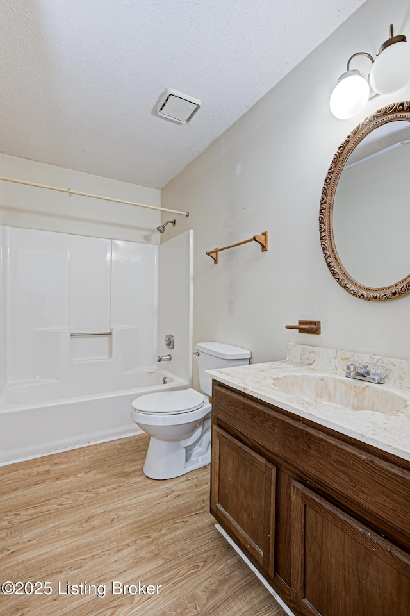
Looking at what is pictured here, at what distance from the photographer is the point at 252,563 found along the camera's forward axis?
1.07 metres

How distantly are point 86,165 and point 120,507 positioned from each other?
2.65 metres

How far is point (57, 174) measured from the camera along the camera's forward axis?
8.68 ft

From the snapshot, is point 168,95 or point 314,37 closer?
point 314,37

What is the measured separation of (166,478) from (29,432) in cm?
103

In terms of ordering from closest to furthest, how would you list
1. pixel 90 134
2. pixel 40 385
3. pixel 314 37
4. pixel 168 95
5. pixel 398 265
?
pixel 398 265, pixel 314 37, pixel 168 95, pixel 90 134, pixel 40 385

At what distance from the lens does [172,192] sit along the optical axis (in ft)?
9.48

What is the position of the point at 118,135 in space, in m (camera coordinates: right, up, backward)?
(-0.63, 1.27, -2.13)

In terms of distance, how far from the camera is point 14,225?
250cm

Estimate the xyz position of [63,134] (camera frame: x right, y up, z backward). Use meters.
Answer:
(-1.04, 1.28, -2.13)

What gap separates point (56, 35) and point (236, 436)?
1.97 m

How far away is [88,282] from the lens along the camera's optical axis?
9.14 feet

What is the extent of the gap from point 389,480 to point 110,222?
9.62ft

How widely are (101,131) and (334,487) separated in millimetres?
2443

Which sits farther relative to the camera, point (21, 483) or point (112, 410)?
point (112, 410)

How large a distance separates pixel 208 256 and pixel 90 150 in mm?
1295

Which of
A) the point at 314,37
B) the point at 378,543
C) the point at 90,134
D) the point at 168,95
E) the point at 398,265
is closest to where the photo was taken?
the point at 378,543

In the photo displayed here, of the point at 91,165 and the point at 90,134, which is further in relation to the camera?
the point at 91,165

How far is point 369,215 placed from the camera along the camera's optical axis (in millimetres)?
1173

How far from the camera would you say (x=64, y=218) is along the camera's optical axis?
8.83 ft

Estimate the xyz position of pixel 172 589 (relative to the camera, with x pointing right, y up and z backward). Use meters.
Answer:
(-0.13, -1.07, -1.10)

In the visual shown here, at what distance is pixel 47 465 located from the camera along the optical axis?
1.95 meters

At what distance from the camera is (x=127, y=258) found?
2.98m
